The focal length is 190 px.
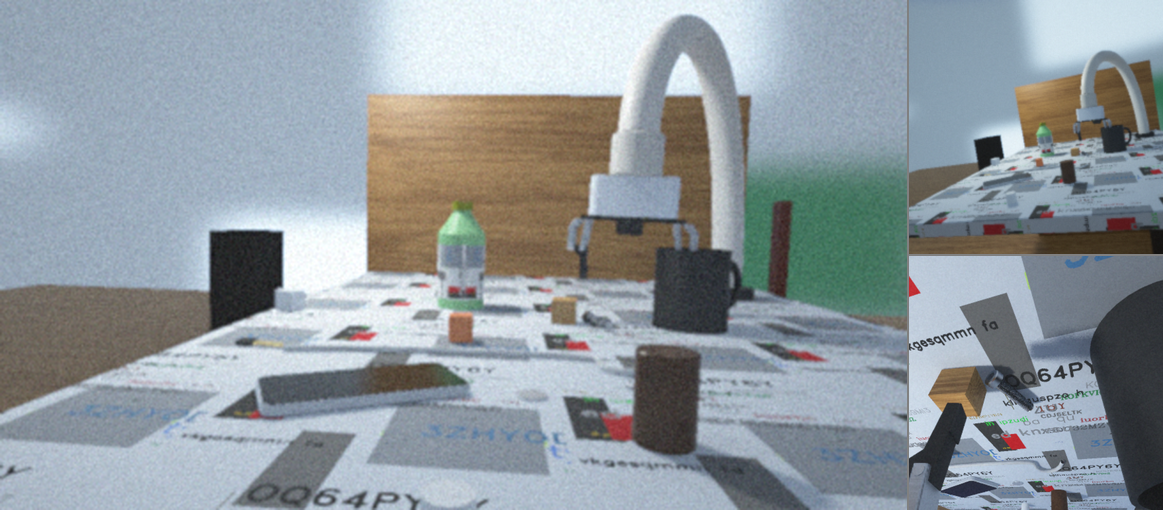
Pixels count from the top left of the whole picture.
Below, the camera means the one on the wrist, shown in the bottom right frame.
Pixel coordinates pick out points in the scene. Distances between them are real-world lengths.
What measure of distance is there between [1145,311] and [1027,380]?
10.2cm

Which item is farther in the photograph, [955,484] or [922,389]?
[955,484]

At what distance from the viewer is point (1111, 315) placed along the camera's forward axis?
0.389ft

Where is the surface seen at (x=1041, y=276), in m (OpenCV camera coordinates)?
(0.003, -0.061, 0.108)

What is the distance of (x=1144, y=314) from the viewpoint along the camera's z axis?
0.322 ft

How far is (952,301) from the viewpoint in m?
0.12

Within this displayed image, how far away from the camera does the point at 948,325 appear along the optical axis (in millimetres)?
132

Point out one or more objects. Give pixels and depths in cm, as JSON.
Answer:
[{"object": "bolt", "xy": [1007, 390], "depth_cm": 16.5}, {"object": "coin", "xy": [1017, 483], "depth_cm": 38.7}, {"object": "block", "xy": [959, 390], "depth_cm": 14.1}, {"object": "cylinder", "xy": [1059, 499], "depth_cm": 40.2}, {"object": "phone", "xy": [968, 487], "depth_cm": 39.9}]

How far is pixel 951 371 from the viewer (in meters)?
0.16

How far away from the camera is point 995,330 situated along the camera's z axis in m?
0.13

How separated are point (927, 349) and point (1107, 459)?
0.28m

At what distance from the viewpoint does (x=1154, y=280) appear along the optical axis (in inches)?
4.30

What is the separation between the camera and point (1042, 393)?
0.600ft

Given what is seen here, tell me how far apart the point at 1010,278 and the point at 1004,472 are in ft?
1.09

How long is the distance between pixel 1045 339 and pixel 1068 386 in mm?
55

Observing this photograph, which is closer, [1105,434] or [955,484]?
[1105,434]

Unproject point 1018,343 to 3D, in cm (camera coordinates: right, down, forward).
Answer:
(-1.3, -3.0, 14.2)

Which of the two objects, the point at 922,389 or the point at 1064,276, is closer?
the point at 1064,276
